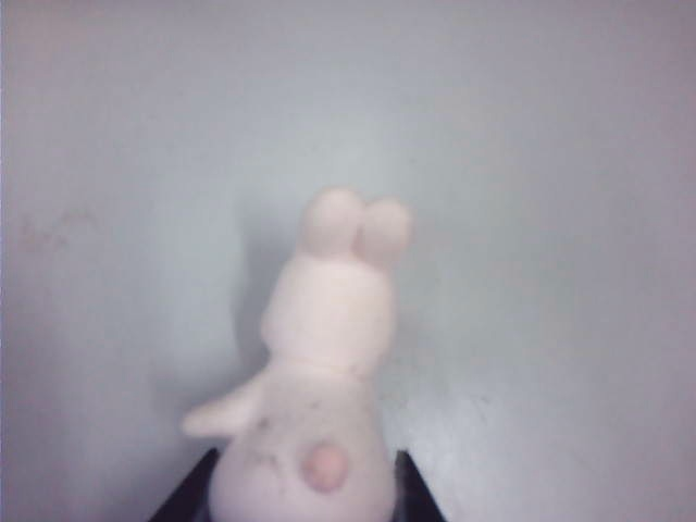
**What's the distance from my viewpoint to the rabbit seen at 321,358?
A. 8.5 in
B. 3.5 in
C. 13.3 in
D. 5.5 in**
B

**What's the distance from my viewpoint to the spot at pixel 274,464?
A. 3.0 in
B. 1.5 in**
A

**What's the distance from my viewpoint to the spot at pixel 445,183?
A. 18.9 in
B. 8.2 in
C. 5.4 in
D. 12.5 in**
C

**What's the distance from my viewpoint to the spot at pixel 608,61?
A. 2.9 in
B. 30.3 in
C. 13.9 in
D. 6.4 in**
D

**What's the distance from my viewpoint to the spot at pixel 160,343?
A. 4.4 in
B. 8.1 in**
A

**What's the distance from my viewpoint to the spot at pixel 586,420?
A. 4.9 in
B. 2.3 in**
A

